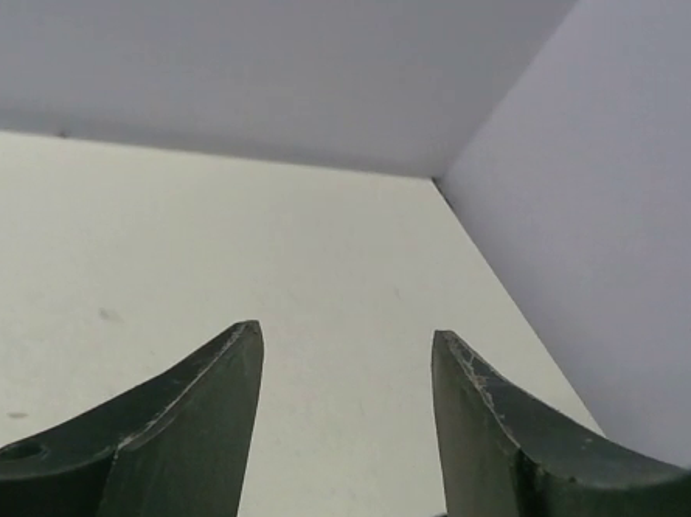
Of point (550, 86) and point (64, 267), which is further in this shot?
point (550, 86)

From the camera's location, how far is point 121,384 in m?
0.540

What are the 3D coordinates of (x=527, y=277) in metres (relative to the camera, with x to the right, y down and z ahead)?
(0.293, 0.030, 0.976)

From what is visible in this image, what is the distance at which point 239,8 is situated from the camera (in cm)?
69.8

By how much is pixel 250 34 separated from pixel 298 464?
0.491 meters

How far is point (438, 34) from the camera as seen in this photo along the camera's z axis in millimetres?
846

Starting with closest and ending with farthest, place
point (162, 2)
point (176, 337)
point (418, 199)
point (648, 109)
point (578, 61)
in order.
point (176, 337)
point (162, 2)
point (648, 109)
point (578, 61)
point (418, 199)

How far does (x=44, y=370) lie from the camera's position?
1.692 feet

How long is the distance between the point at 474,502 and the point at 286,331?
592mm

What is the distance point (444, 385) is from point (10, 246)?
0.567 meters

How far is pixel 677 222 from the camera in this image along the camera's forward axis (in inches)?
31.41

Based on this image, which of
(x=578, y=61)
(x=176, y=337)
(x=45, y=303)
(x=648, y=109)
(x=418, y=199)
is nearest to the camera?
(x=45, y=303)

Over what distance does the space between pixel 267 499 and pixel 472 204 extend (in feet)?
2.216

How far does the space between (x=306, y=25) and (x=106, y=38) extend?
232 mm

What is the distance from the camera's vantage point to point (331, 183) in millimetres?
918

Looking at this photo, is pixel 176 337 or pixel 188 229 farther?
pixel 188 229

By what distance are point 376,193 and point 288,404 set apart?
0.440 metres

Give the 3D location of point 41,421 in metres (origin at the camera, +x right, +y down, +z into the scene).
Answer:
(-0.241, 0.129, 0.486)

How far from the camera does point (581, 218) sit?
90.3 centimetres

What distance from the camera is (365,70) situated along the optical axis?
0.847 m

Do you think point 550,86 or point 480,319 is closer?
point 480,319

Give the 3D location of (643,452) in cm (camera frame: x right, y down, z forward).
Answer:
(41.8, 27.2, 83.1)

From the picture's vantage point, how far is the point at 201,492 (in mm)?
99
